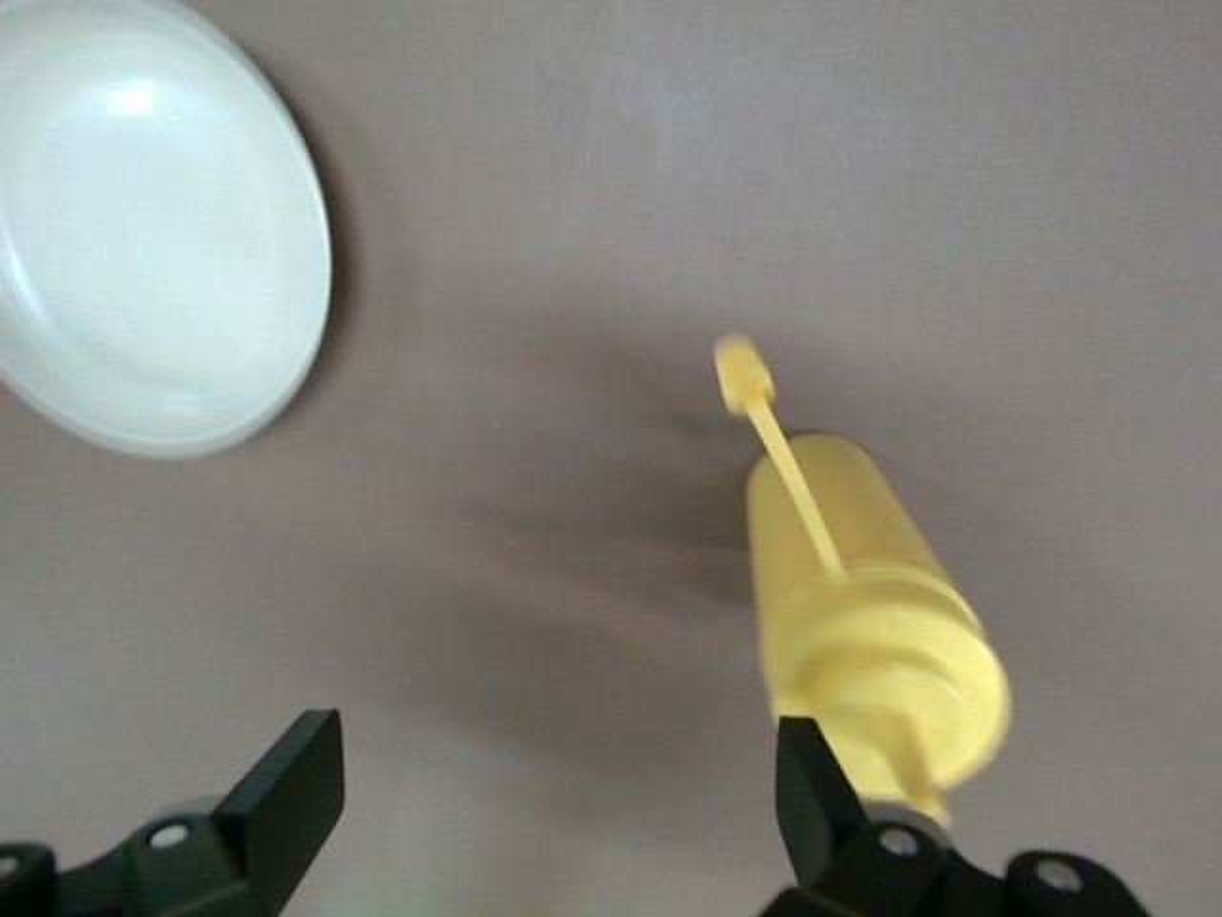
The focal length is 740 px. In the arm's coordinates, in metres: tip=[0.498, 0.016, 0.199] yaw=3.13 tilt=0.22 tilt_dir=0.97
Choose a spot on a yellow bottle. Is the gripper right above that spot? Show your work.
Yellow bottle: at (869, 629)
Going straight down, the gripper lands at: (640, 462)
Gap right in the picture ≈ 0.071 m
Gap up in the picture ≈ 0.011 m (as if seen from straight overhead; perspective puts the point's pixel below the landing spot)
Picture right, in the arm's axes = (cos(yaw), sin(yaw)) = (cos(3.13), sin(3.13)) = (-1.000, 0.012)
Picture up, in the arm's axes = (-sin(yaw), cos(yaw)) = (-0.012, -1.000)
Move = gap right × picture right + gap up × picture up = 0.071 × (-1.000, 0.012) + 0.011 × (-0.012, -1.000) = (-0.071, -0.010) m
Goal = tip + move = (0.498, 0.016) + (-0.071, -0.010) = (0.427, 0.006) m
Distance to move = √((-0.071)² + (-0.010)²) = 0.072 m
Lined up (within 0.02 m)? 0.072 ≥ 0.02, so no
